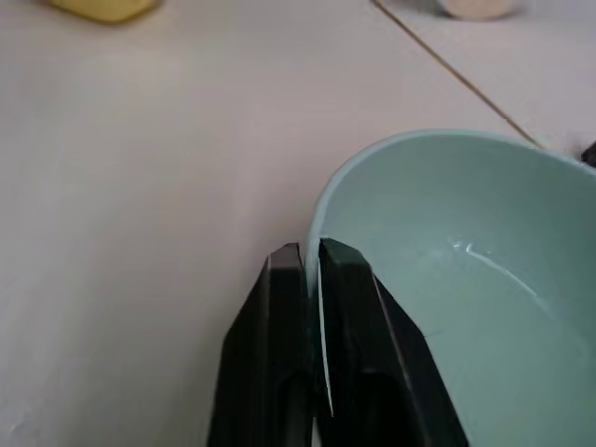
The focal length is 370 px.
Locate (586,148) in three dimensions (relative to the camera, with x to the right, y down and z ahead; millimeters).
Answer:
(183, -47, 226)

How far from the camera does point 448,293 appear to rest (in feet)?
0.434

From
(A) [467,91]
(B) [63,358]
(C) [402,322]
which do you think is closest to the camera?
(C) [402,322]

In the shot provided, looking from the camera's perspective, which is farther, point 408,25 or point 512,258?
point 408,25

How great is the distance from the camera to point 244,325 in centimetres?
6.6

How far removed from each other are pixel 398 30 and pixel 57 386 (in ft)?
0.986

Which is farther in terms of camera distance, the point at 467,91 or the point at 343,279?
the point at 467,91

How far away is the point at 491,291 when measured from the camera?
135 mm

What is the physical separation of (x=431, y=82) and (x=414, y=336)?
227 millimetres

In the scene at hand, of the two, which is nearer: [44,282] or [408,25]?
[44,282]

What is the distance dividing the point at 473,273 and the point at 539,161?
45 mm

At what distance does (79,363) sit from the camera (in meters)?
0.120

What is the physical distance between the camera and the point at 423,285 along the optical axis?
0.132 metres

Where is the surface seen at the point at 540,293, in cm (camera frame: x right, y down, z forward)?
(9.3, 2.6, 13.7)

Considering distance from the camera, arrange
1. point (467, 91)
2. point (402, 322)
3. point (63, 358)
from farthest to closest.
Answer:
point (467, 91) → point (63, 358) → point (402, 322)

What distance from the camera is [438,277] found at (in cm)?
13.4

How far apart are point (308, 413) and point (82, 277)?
0.112 m

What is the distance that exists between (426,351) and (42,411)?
116mm

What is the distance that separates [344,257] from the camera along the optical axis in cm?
7.8

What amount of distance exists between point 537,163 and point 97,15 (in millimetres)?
229

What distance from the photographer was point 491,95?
251 mm

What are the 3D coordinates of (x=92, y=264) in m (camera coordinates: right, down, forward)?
(-0.077, 0.016, 0.140)

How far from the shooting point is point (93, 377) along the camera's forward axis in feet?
0.387
